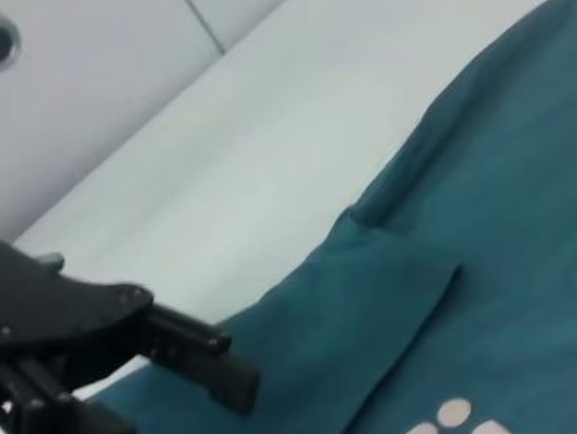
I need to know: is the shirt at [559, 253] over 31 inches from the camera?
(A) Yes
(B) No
(B) No
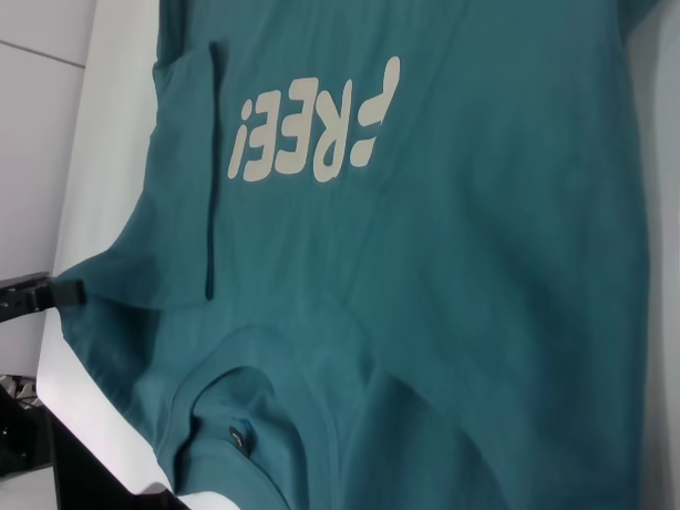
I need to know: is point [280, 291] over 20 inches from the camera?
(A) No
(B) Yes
(A) No
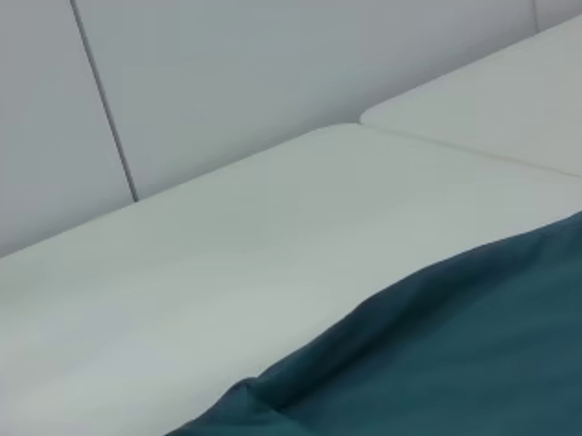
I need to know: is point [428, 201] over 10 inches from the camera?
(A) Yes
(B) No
(A) Yes
